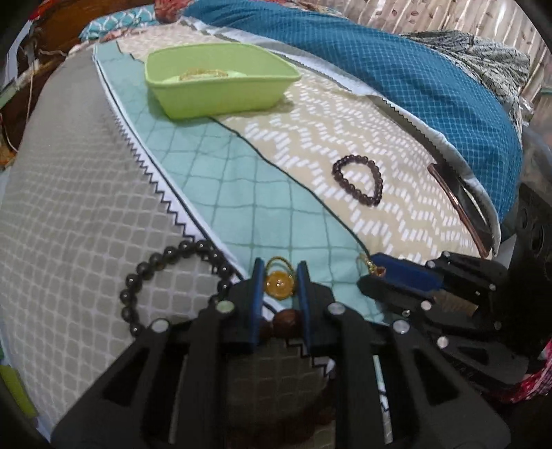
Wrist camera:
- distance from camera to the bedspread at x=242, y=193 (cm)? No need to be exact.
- 14 centimetres
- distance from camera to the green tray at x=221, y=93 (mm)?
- 171 millimetres
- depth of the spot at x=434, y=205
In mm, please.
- 203 millimetres
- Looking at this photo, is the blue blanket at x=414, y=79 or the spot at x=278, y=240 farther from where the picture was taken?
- The blue blanket at x=414, y=79
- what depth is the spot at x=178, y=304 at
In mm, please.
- 97 millimetres
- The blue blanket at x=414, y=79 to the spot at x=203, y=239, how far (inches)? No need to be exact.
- 17 inches
